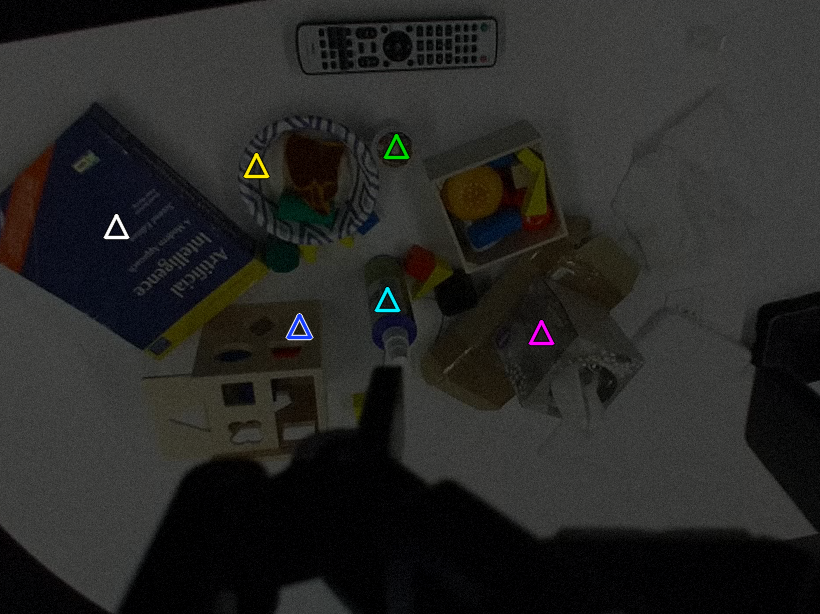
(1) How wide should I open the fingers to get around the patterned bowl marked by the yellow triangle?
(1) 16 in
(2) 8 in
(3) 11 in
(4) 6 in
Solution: 4
